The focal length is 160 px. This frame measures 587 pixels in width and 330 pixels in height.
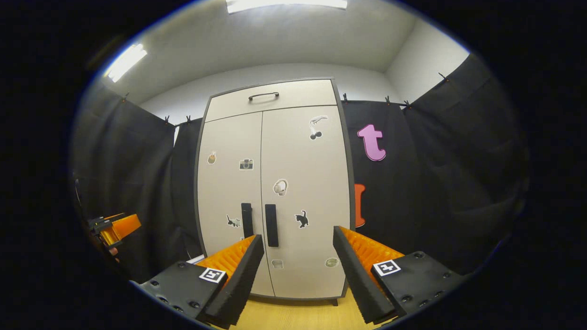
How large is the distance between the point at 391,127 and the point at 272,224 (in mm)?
1078

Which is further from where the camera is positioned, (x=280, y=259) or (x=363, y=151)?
(x=363, y=151)

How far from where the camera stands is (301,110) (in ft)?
1.63

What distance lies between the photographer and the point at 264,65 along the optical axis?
1.90 metres

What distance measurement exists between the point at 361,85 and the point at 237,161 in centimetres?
207.6

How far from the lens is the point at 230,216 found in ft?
1.45

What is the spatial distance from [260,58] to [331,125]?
2.21 meters

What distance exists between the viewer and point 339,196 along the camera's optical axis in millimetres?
411

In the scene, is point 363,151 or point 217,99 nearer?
point 217,99

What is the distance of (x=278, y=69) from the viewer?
1.86 meters

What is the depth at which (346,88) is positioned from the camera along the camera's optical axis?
1.70m

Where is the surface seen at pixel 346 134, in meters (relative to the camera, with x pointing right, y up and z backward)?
(0.169, 0.112, -0.453)

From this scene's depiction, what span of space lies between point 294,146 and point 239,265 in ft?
1.36

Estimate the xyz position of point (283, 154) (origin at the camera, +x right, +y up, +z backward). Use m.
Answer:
(-0.032, 0.037, -0.465)

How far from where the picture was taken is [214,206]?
45.3cm

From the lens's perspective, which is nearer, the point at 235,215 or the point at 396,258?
the point at 396,258

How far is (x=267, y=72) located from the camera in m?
1.85
